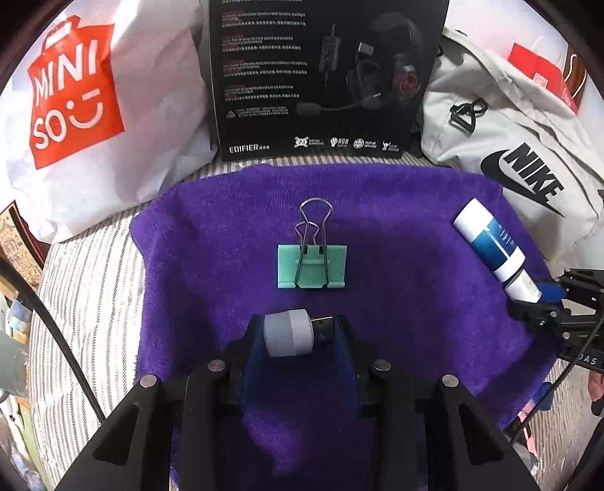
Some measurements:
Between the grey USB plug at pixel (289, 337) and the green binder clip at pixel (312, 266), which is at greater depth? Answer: the green binder clip
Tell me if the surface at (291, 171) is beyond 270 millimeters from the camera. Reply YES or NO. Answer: NO
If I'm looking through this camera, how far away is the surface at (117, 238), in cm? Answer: 15.9 centimeters
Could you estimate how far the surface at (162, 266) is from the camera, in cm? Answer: 11.2 centimeters
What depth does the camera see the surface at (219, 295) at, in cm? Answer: 13.4 centimeters
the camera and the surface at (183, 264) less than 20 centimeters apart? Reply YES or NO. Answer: YES
